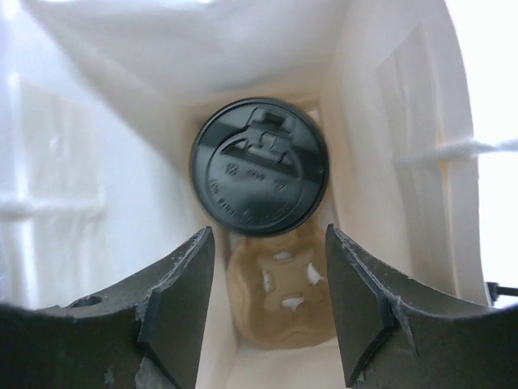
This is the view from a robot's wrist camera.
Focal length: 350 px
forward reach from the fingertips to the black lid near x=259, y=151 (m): 0.060
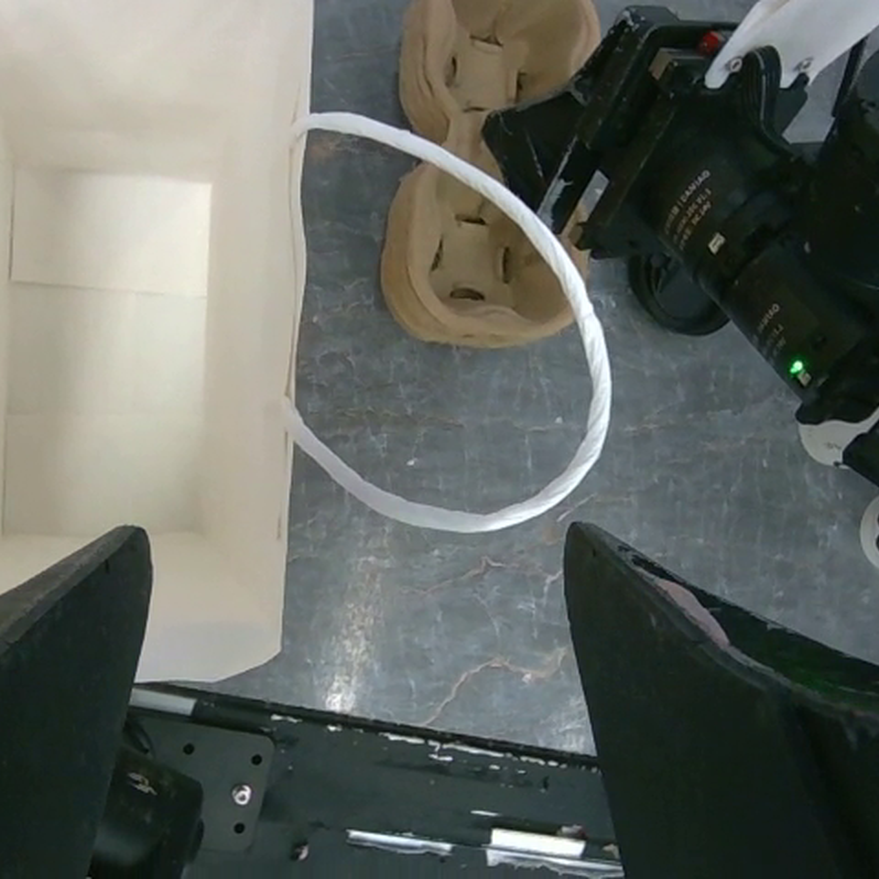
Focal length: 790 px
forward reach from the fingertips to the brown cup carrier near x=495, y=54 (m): 0.399
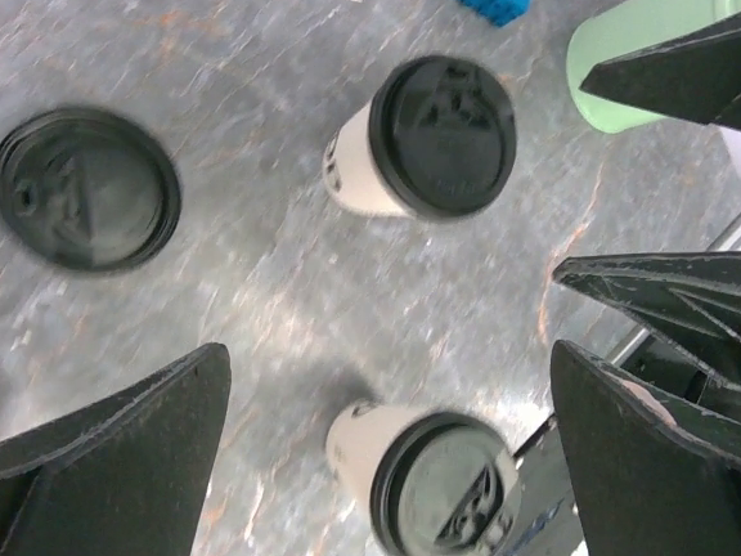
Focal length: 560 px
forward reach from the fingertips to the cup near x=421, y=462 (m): 0.031
